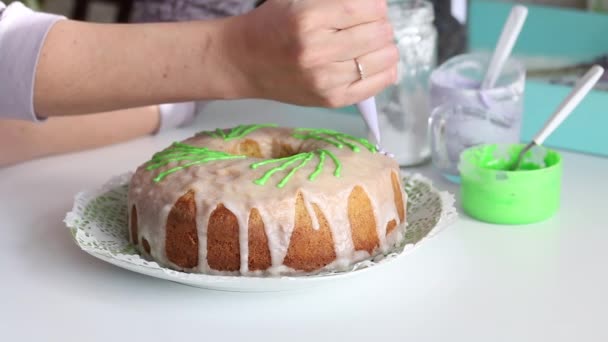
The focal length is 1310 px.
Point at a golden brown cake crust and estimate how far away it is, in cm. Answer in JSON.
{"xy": [269, 210], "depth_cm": 102.8}
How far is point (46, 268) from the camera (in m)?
1.107
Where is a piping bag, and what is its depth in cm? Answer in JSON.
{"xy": [371, 119], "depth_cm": 115.8}
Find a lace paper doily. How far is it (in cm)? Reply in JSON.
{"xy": [115, 245], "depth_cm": 109.5}
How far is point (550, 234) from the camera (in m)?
1.151
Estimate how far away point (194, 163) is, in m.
1.084
